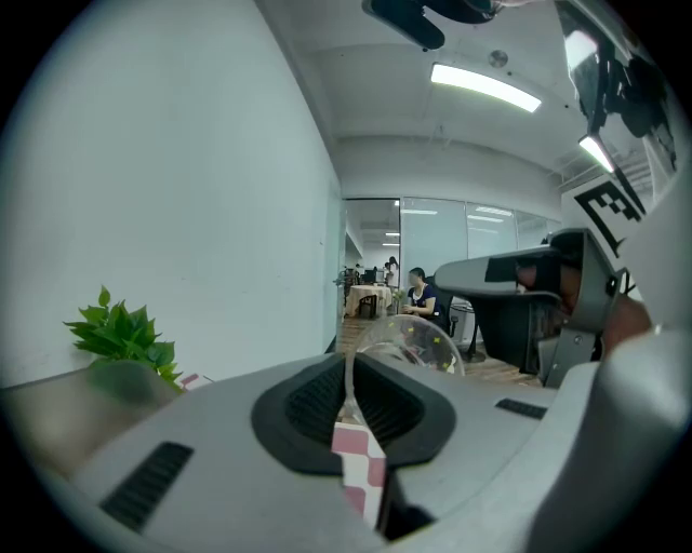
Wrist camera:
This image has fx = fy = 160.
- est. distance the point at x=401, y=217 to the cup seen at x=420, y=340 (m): 2.49
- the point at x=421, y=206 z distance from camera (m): 2.23
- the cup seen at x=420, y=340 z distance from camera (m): 0.13
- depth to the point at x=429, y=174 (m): 2.10
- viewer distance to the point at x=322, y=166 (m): 1.47
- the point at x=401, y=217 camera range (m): 2.30
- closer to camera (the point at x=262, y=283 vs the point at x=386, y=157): point at x=262, y=283
